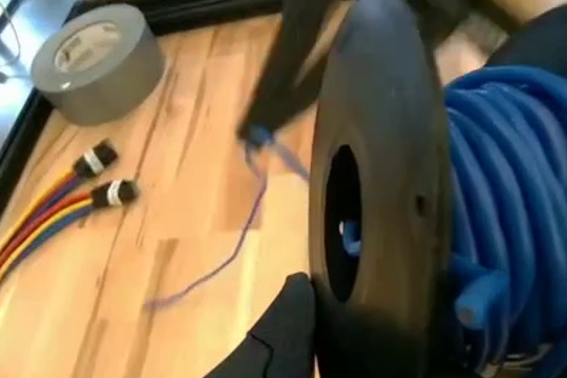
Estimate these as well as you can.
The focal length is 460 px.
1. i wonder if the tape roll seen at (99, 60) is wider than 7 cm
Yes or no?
Yes.
